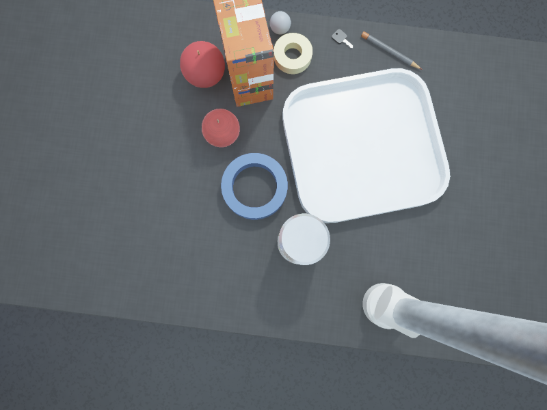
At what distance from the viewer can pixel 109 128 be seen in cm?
69.1

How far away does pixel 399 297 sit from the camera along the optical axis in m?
0.544

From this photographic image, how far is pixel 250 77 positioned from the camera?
600 mm

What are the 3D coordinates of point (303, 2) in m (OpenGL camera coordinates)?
(0.110, 0.749, -1.440)

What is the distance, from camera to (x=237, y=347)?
126.8cm

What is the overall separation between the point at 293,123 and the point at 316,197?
0.139m

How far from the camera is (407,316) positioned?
48.3 centimetres

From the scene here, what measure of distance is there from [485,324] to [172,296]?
0.480m

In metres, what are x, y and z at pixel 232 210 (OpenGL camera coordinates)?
(-0.070, -0.009, -0.662)

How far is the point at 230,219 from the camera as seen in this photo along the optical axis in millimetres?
671

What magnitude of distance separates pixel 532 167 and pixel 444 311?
43.9 cm

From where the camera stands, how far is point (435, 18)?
1437mm

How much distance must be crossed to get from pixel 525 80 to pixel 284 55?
0.443 metres

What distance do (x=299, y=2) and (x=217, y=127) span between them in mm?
1036

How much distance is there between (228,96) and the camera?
70.1 centimetres

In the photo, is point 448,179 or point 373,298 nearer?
point 373,298

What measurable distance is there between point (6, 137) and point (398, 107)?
0.697m

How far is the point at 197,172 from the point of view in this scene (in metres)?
0.681

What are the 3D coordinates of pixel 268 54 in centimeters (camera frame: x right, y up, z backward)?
(-0.7, 21.0, -54.4)

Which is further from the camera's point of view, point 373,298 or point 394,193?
point 394,193

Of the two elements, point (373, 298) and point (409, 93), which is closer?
point (373, 298)
